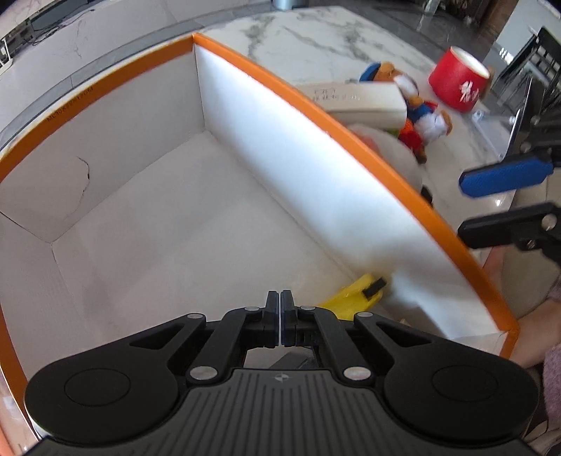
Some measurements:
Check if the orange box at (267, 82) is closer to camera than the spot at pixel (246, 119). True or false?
True.
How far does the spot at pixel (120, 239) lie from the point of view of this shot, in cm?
Approximately 20.3 cm.
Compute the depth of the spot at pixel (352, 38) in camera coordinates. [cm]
Approximately 39.9 cm.
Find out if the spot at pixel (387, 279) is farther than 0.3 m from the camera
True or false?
False.
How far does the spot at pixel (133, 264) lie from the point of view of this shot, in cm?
Maybe 19.8 cm.
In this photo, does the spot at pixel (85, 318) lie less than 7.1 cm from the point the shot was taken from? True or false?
False.
